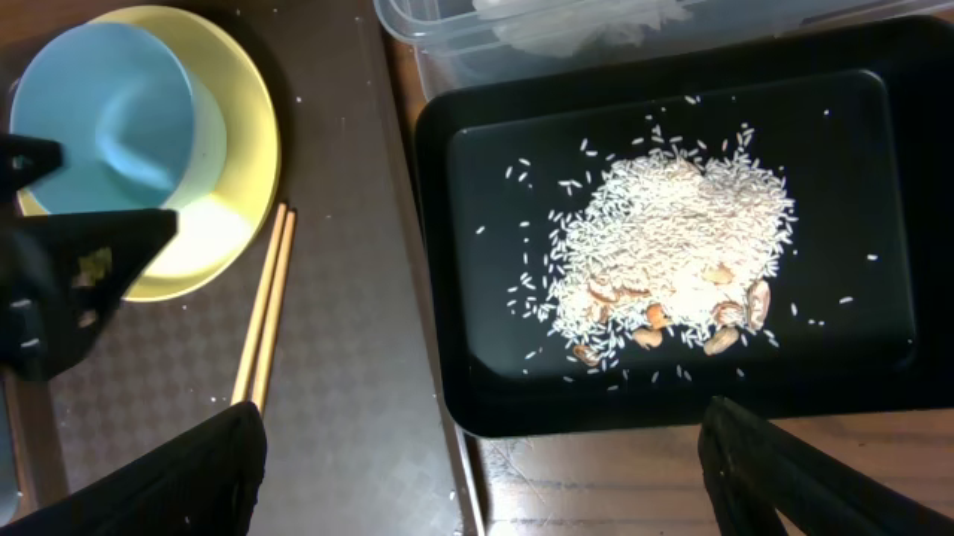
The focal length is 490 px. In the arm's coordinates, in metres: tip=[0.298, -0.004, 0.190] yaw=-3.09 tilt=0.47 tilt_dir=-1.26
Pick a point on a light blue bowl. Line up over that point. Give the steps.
Light blue bowl: at (111, 99)
Where the gripper would land: (516, 332)
Offset right in the image ≈ -0.266 m
Offset up in the image ≈ 0.149 m
Image right, in the arm's axes = (cos(yaw), sin(yaw)) = (cos(-3.09), sin(-3.09)) = (-0.999, -0.052)
Image up, in the arm's axes = (-sin(yaw), cos(yaw)) = (0.052, -0.999)
Move = offset right · image right + offset up · image up = -0.266 · (-0.999, -0.052) + 0.149 · (0.052, -0.999) = (0.273, -0.135) m
Goal = tip + move = (0.298, -0.004) + (0.273, -0.135) = (0.571, -0.139) m
Distance to move = √(0.273² + (-0.135)²) = 0.305 m
Lined up to begin with (within 0.02 m)? 0.305 ≥ 0.02, so no
